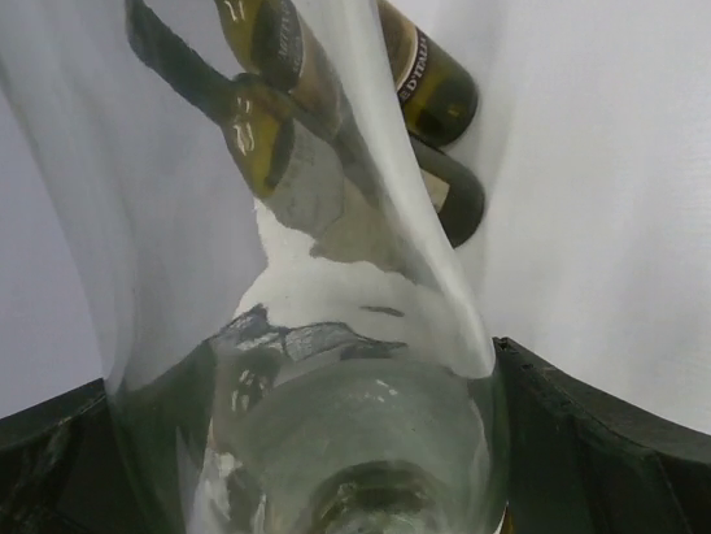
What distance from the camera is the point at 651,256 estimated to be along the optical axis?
30.3 centimetres

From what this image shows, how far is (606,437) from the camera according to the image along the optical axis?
0.249 feet

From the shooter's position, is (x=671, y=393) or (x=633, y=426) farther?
(x=671, y=393)

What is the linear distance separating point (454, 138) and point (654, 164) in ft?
0.540

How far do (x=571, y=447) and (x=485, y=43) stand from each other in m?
0.420

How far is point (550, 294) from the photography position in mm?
345

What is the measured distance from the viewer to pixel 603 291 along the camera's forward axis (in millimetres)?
319

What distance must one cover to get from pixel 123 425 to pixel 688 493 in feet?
0.315

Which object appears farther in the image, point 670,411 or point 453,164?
point 453,164

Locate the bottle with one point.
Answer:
(337, 359)

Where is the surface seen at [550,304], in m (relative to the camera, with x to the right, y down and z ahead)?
(0.134, 0.026, 0.343)

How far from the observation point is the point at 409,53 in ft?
1.202

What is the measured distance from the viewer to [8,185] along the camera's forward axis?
0.522 metres

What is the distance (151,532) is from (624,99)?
14.22 inches

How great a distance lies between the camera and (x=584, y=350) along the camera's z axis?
0.320 m

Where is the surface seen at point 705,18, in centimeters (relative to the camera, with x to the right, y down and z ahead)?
(21.5, -15.2, 31.1)

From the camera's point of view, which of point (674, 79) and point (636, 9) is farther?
point (636, 9)

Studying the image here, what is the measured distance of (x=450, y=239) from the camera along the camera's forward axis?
1.304ft
